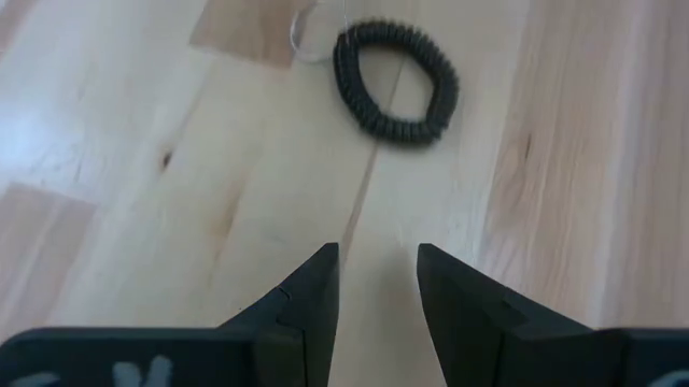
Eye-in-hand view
breadth of the black spring keychain near (393, 36) - 4.8 cm
the black spring keychain near (393, 36) depth value - 14.0 cm
